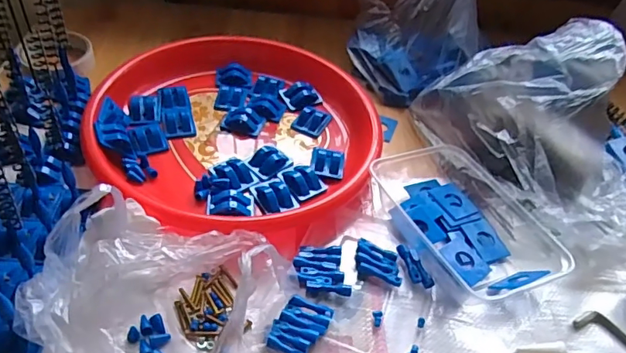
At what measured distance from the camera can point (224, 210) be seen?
452 mm

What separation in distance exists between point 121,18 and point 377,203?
1.548 ft

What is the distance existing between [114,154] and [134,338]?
19.6 centimetres

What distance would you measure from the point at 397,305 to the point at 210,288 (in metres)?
0.15

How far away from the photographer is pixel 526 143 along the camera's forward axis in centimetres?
49.0

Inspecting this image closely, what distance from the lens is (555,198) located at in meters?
0.47

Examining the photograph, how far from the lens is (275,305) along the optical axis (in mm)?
390

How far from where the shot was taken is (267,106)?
1.872ft

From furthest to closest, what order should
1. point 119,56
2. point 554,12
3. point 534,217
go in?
point 554,12
point 119,56
point 534,217

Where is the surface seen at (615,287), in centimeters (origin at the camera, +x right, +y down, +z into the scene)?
(26.5, 9.9, 46.5)

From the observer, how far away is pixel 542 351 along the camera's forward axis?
1.320ft

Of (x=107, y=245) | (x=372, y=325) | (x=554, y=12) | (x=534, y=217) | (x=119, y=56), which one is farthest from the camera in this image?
(x=554, y=12)

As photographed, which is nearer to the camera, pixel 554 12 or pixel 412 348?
pixel 412 348

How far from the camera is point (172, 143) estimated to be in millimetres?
521

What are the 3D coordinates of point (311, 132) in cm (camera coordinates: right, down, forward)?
(-0.3, -4.8, 56.7)

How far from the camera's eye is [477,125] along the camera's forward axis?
1.694 feet

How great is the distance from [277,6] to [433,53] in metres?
0.27

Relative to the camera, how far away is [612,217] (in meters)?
0.49

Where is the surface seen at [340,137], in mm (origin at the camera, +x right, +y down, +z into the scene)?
(29, -43, 565)

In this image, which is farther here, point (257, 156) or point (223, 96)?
point (223, 96)

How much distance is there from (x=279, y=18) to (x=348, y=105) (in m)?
0.23

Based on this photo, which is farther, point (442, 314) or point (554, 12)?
point (554, 12)

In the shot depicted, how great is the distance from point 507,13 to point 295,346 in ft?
2.00
